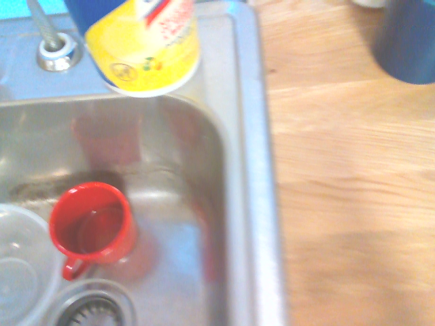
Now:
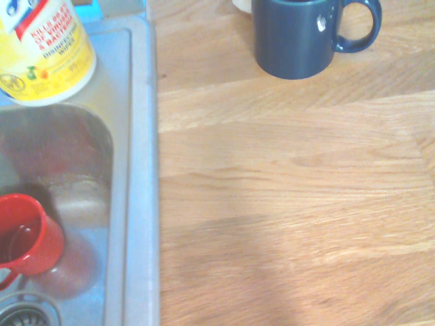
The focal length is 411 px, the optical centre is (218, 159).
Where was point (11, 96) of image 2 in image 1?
[115, 85]
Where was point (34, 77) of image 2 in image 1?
[148, 68]
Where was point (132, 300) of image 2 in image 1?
[262, 314]
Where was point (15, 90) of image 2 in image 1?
[124, 80]
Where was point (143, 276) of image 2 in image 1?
[272, 288]
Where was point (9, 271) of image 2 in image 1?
[81, 261]
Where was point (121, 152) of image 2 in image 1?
[234, 152]
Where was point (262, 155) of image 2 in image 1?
[387, 166]
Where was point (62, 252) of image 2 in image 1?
[134, 241]
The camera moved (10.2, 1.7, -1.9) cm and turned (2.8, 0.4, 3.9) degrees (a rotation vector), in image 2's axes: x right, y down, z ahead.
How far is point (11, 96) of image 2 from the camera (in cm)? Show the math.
In image 1: (115, 85)
Lens distortion: small
Corrected for the turn = (115, 85) rotated by (-2.8, -0.4, -3.9) degrees = (109, 113)
Disparity in x = 109 - 11 = 98 px
Pixels from centre = 109 - 218 = -109 px
Depth = (focal length * move right - pixels from centre * move ahead) / disparity = (411 * 10.2 - (-109) * (-1.9)) / 98 = (4192.2 - 207.1) / 98 = 3985.1 / 98 = 40.7 cm
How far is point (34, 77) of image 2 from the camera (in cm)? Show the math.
In image 1: (148, 68)
Lens distortion: small
Corrected for the turn = (148, 68) rotated by (-2.8, -0.4, -3.9) degrees = (140, 94)
Disparity in x = 140 - 34 = 106 px
Pixels from centre = 140 - 218 = -78 px
Depth = (focal length * move right - pixels from centre * move ahead) / disparity = (411 * 10.2 - (-78) * (-1.9)) / 106 = (4192.2 - 148.2) / 106 = 4044 / 106 = 38.2 cm
